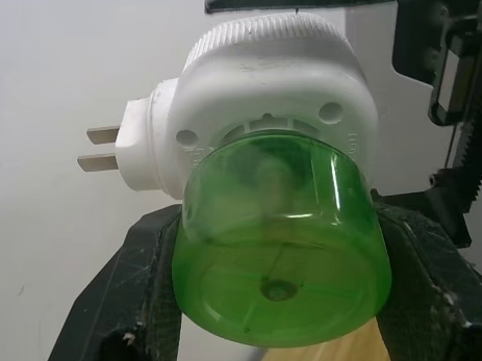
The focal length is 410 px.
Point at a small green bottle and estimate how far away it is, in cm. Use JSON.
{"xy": [280, 260], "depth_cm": 7.0}
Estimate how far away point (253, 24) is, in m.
0.092
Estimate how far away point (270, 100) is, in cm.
8.5
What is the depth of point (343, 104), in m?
0.085
